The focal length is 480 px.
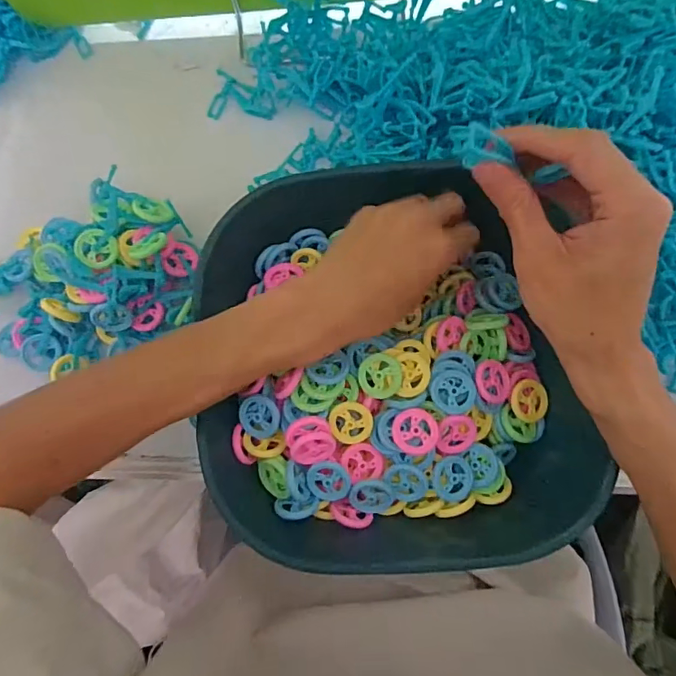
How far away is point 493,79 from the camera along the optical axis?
359 mm

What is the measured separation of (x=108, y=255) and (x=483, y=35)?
338 mm

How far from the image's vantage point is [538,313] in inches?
9.77

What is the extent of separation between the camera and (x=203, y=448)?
0.962 feet

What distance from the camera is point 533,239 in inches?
9.41

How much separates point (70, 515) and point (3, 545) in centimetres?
15.8

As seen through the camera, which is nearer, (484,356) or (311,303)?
(311,303)

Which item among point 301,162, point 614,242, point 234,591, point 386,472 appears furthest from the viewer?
point 301,162

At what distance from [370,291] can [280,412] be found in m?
0.103

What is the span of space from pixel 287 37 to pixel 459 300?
266mm

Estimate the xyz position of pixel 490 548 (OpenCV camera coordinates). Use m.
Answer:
(0.099, 0.137, 0.314)

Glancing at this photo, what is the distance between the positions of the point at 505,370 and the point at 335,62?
0.919 feet

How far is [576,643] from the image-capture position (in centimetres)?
32.4

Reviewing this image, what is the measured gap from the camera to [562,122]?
358mm

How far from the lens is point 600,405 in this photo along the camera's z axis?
253mm

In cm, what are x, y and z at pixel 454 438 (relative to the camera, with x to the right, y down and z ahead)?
(7.9, 6.8, 32.8)

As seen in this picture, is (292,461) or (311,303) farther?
(292,461)

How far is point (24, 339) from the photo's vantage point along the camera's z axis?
1.269 ft

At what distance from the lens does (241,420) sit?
32.6 centimetres

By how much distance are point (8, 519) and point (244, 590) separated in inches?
7.35

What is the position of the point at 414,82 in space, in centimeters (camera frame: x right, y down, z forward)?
(5.9, -19.8, 37.6)

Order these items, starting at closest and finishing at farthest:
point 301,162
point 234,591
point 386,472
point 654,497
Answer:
1. point 654,497
2. point 386,472
3. point 234,591
4. point 301,162

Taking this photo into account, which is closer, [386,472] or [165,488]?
[386,472]
